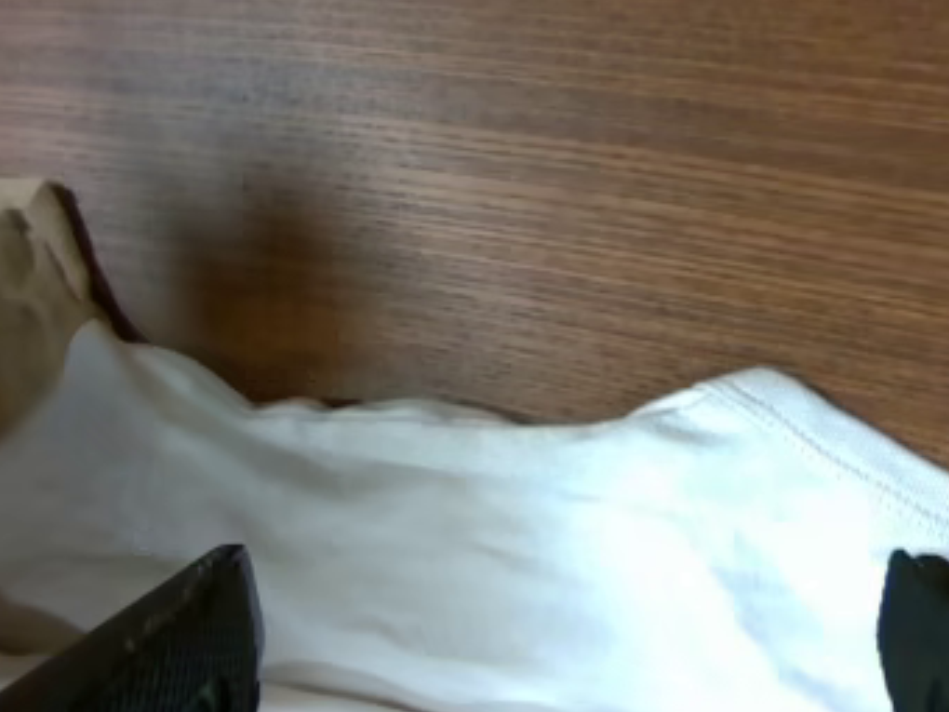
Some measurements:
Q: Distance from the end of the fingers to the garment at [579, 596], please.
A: About 122 mm from the garment.
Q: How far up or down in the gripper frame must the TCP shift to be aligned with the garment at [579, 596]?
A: You'd move 86 mm down.
